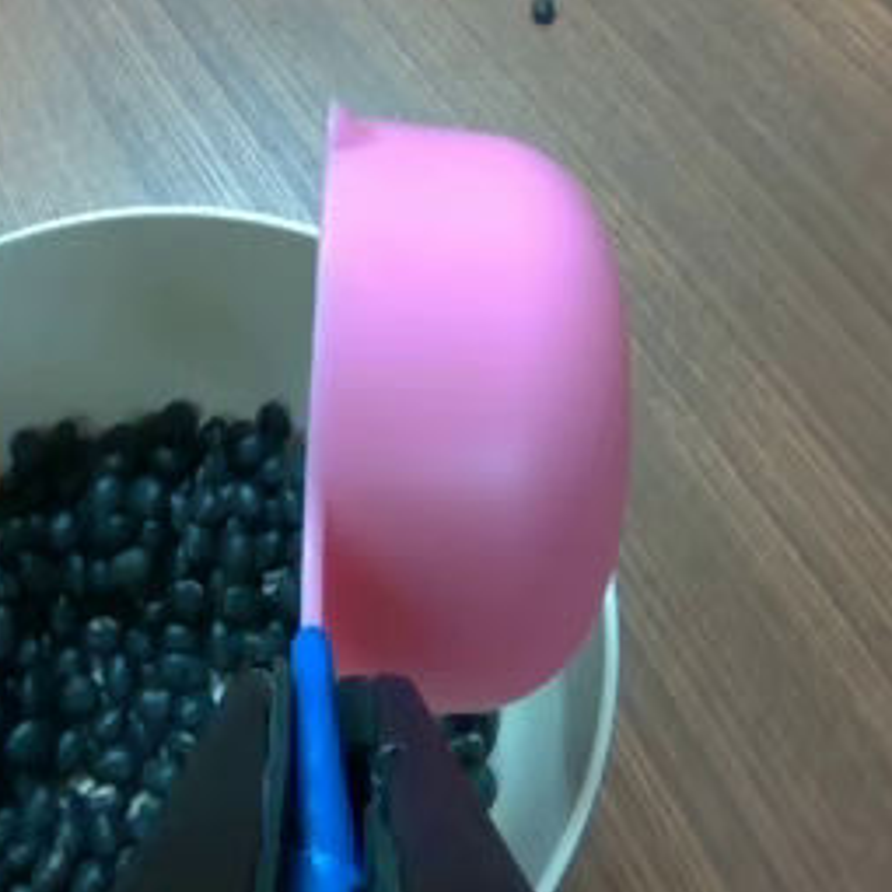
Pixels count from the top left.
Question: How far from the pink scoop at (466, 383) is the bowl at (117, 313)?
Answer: The 3D distance between the bowl at (117, 313) and the pink scoop at (466, 383) comes to 0.149 meters.

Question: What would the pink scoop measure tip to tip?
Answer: A ruler laid along the pink scoop would read about 0.069 meters.

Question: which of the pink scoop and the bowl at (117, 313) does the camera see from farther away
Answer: Depth comparison of the pink scoop and the bowl at (117, 313): the farther is the bowl.

